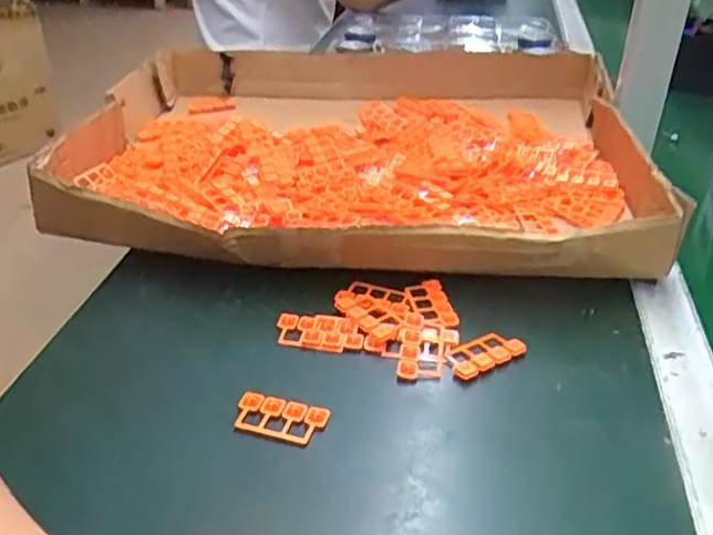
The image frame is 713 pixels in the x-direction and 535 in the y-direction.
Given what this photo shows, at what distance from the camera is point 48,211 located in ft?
1.762

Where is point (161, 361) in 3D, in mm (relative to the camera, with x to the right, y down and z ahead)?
(-134, 65, 476)

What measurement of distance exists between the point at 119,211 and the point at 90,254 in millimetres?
1934

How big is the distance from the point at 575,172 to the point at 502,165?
66 millimetres

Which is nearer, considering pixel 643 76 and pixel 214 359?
pixel 214 359

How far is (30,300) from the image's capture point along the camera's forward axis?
2.254 metres

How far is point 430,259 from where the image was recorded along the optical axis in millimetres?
516

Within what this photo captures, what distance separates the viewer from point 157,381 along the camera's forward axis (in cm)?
46.7

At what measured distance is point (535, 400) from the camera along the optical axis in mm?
430

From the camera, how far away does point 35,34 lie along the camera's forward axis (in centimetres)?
232.8

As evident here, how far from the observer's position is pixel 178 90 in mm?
822

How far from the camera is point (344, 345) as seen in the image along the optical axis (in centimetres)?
46.1

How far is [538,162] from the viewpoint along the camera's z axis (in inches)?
25.84

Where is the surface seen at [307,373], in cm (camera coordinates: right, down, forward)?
(-3.2, 6.9, 45.2)

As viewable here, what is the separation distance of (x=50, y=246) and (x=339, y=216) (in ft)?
6.579

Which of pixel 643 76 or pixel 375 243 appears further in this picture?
pixel 643 76

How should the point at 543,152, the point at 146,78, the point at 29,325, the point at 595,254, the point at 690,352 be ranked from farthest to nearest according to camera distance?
1. the point at 29,325
2. the point at 146,78
3. the point at 543,152
4. the point at 595,254
5. the point at 690,352

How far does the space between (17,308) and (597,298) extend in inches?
85.18

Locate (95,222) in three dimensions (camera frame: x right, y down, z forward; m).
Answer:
(-0.198, -0.034, 0.525)

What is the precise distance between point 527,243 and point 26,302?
2.149m

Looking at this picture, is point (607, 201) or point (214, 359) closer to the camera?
point (214, 359)

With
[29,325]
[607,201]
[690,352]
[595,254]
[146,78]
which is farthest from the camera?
[29,325]
